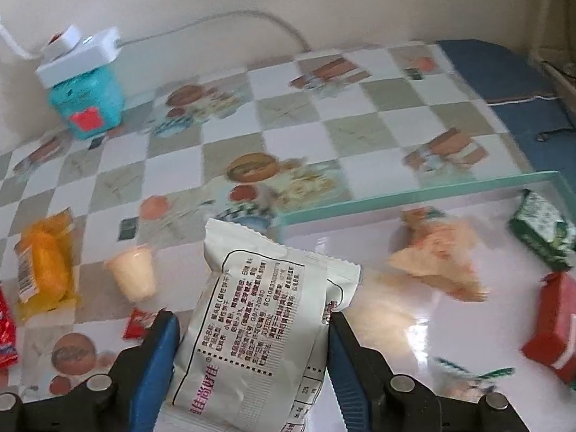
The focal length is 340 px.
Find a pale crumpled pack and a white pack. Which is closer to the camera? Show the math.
Pale crumpled pack: pixel (438, 260), depth: about 17.2 cm
White pack: pixel (263, 337), depth: about 10.8 cm
Depths: 10.8 < 17.2
Closer: white pack
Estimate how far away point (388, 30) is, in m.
0.41
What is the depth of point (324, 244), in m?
0.26
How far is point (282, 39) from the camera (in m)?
0.41
